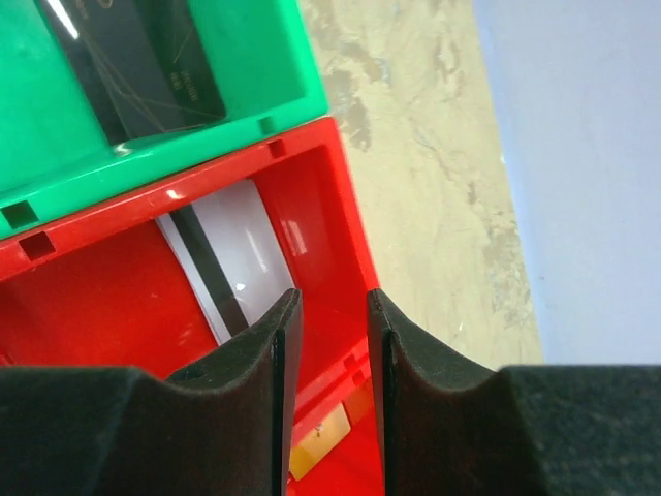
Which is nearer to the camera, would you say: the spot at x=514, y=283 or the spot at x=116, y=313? The spot at x=116, y=313.
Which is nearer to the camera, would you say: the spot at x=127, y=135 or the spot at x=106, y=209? The spot at x=106, y=209.
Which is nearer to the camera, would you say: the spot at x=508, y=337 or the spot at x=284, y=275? The spot at x=284, y=275.
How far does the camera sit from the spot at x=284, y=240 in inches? ~9.9 inches.
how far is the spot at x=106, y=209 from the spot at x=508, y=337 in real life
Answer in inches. ~18.6 inches.
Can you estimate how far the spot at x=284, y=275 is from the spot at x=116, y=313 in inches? ~3.8 inches.
